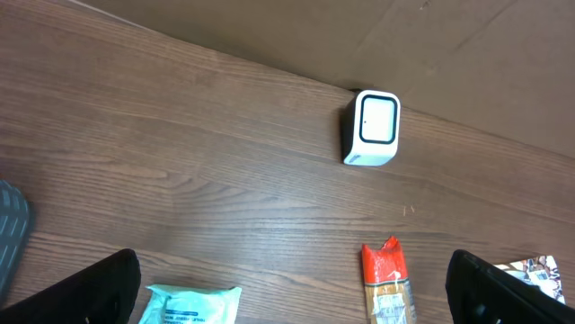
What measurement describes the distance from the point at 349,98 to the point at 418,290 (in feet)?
1.28

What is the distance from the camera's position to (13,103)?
449 mm

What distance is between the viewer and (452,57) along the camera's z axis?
485mm

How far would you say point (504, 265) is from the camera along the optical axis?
59.0 cm

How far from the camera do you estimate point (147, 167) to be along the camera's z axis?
0.47 metres

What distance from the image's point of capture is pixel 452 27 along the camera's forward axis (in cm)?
43.0

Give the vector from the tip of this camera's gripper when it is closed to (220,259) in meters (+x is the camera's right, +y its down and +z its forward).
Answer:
(-0.108, 0.118, 0.364)

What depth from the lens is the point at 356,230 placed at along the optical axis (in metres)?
0.53

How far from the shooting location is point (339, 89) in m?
0.61

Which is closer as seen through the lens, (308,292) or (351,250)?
(308,292)

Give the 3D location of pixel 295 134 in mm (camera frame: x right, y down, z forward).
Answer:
(10, -54, 556)

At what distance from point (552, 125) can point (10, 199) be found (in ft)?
3.12

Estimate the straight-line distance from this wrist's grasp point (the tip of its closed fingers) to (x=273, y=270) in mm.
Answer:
405

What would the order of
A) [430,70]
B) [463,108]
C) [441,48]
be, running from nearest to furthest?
1. [441,48]
2. [430,70]
3. [463,108]

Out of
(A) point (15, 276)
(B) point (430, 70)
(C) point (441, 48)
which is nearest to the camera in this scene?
(A) point (15, 276)

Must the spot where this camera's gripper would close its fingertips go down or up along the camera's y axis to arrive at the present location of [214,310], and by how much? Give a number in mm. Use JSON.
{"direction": "down", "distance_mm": 177}

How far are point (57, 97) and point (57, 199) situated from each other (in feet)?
0.55

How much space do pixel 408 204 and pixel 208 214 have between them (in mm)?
379

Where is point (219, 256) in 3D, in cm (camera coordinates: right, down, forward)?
(-11.1, 14.7, 46.0)

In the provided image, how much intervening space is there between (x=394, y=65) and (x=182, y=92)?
0.39 meters

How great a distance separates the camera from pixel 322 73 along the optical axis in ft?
1.92

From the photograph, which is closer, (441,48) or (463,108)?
(441,48)

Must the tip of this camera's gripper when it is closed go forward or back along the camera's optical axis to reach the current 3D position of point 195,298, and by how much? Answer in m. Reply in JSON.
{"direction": "forward", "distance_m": 0.317}

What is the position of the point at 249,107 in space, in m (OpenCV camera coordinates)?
(-0.076, -0.104, 0.548)

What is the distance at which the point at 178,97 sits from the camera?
0.52 metres

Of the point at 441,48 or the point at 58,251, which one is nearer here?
the point at 58,251

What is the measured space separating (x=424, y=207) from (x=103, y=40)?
2.227ft
